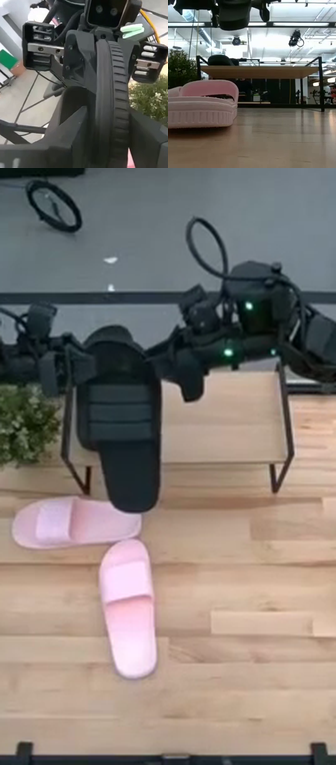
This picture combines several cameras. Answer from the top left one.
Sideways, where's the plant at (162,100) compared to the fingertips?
Right by 15.3 cm
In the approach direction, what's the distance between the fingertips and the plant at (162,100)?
Approx. 22.6 cm
